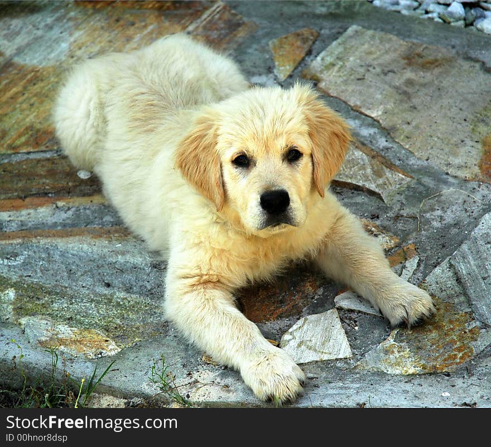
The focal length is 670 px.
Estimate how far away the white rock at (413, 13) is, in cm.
632.8
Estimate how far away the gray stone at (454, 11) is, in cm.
618.4
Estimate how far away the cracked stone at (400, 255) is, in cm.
421.5
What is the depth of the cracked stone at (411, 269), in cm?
409.0
